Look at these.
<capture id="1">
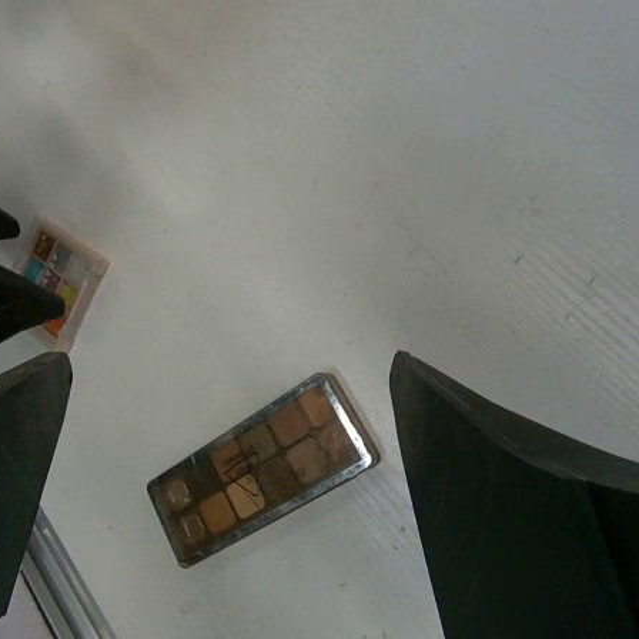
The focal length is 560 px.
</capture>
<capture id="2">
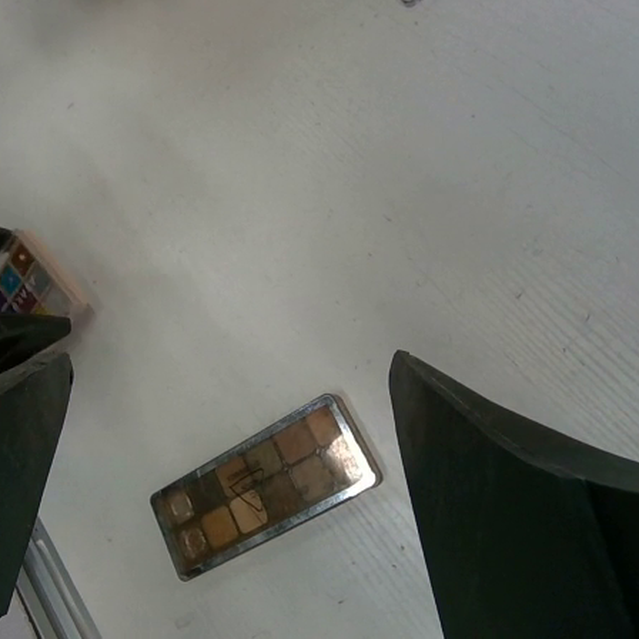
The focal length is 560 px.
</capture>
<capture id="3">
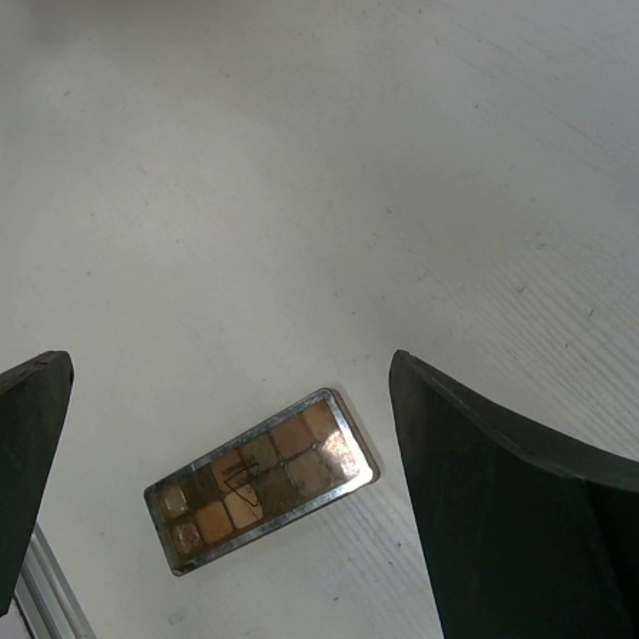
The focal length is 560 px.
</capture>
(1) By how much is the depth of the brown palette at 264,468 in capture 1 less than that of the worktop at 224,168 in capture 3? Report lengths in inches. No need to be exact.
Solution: 2
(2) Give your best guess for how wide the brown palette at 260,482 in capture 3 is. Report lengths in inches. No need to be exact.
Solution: 2
